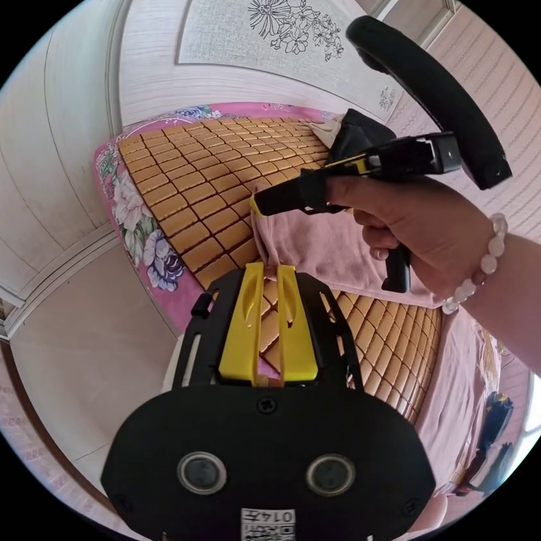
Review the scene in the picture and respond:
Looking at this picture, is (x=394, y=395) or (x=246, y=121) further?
(x=246, y=121)

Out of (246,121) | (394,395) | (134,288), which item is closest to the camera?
(394,395)

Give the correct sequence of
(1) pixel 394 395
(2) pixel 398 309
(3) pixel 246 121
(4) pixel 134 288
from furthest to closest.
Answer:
1. (4) pixel 134 288
2. (3) pixel 246 121
3. (2) pixel 398 309
4. (1) pixel 394 395

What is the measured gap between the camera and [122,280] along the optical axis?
0.738 metres

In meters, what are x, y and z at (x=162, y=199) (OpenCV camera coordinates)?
(-0.163, -0.105, 0.232)

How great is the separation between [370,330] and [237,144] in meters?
0.455

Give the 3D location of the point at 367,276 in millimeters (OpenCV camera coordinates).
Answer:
(170, 11, 292)

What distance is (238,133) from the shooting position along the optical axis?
0.370 meters

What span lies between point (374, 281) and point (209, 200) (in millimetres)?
310

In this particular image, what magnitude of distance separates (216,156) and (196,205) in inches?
5.44

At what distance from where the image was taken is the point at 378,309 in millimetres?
285

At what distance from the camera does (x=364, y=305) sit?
0.282 m

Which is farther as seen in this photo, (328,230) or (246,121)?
(246,121)

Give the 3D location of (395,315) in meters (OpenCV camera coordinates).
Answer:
(0.238, 0.088, 0.293)

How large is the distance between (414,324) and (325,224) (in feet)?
0.950

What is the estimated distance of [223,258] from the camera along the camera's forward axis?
0.231 m

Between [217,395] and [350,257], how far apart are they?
0.993 feet

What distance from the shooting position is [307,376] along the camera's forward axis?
62 millimetres

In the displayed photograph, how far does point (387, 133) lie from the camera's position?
1.598ft

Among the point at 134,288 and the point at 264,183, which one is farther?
the point at 134,288

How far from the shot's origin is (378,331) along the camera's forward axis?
267mm

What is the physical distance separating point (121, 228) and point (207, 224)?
0.542ft

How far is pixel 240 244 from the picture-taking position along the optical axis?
0.813ft
